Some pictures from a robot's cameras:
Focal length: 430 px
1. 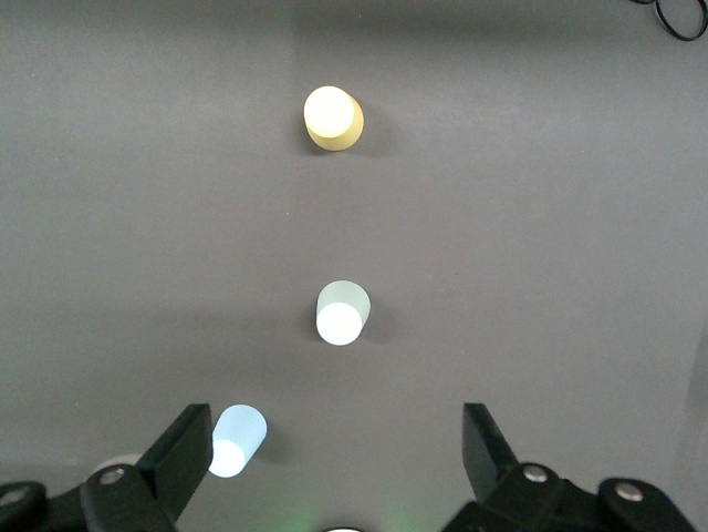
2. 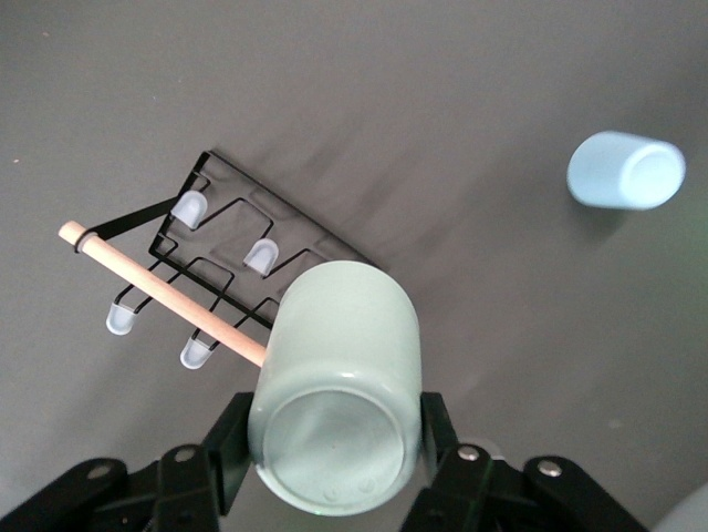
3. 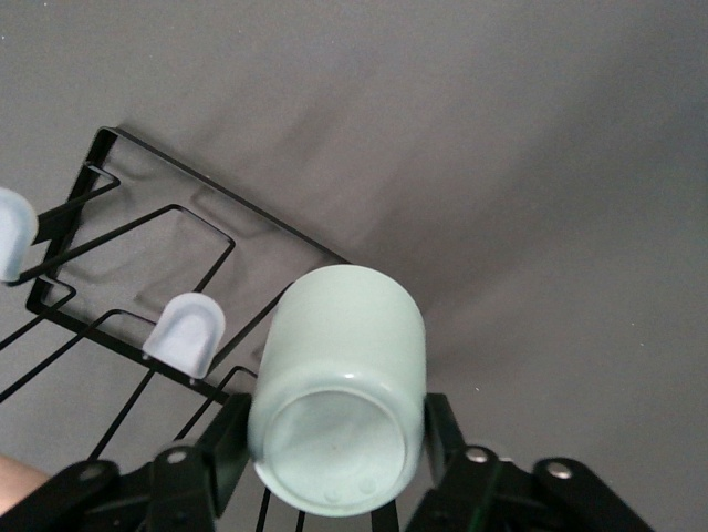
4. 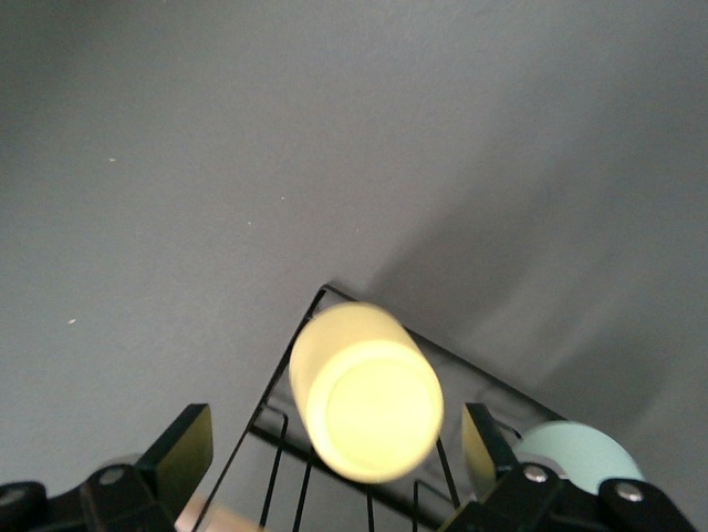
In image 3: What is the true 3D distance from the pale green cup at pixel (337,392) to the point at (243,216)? Estimated: 174 millimetres.
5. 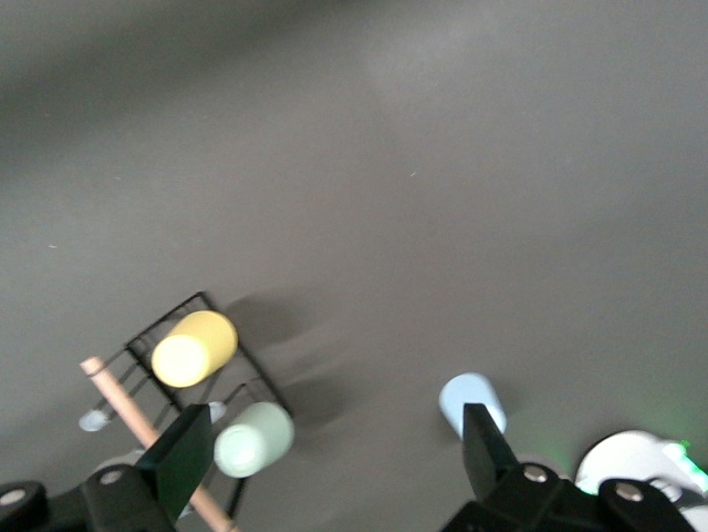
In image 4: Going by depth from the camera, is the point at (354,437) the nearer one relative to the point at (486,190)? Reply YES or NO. YES.
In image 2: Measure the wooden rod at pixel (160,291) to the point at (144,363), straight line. About 261 millimetres.
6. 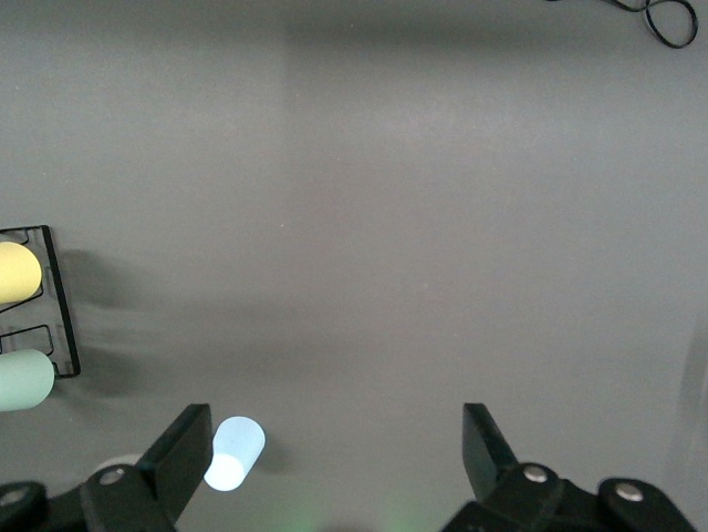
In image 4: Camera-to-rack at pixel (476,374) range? Roughly 328 millimetres.
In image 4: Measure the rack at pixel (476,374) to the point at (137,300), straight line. About 267 millimetres apart.
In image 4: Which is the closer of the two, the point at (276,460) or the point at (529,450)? Should be the point at (529,450).
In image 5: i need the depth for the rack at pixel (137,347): Close to 597 millimetres.
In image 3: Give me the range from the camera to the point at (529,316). 302 millimetres, roughly.
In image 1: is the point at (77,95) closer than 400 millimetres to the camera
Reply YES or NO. NO.
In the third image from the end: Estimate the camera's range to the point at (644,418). Somewhere near 330 millimetres.
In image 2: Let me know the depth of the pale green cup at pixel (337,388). Looks like 125 millimetres.
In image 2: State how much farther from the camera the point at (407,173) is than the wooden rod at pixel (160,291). The gap is 156 millimetres.
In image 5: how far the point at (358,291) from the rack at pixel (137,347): I'd say 320 millimetres.
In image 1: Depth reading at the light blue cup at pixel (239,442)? That's 585 millimetres.
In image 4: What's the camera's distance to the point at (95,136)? 311 millimetres from the camera.
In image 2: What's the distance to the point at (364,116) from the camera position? 431 millimetres from the camera.
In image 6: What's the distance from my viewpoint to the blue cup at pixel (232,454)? Estimated at 575 millimetres.
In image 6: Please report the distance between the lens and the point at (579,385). About 634 millimetres from the camera.
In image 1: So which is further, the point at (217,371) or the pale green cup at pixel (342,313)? The more distant is the point at (217,371).
